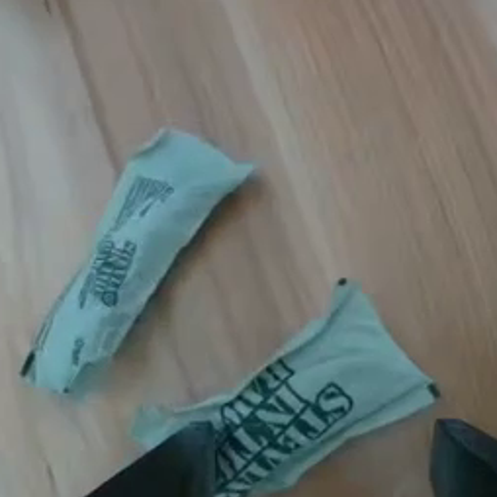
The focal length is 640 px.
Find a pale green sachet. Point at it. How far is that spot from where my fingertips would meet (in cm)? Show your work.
Where the fingertips would meet: pixel (331, 449), depth ≈ 11.0 cm
Pale green sachet: pixel (179, 177), depth ≈ 12.4 cm
Forward = object depth - fingertip depth = 12.4 - 11.0 = 1.4 cm
Right of the fingertips ≈ -2.8 cm
Down from the fingertips ≈ -5.1 cm
Total distance = √(forward² + right² + down²) = √(1.4² + (-2.8)² + (-5.1)²) = 6.0 cm
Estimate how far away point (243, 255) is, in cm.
12.2
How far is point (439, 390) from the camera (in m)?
0.111
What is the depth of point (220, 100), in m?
0.127
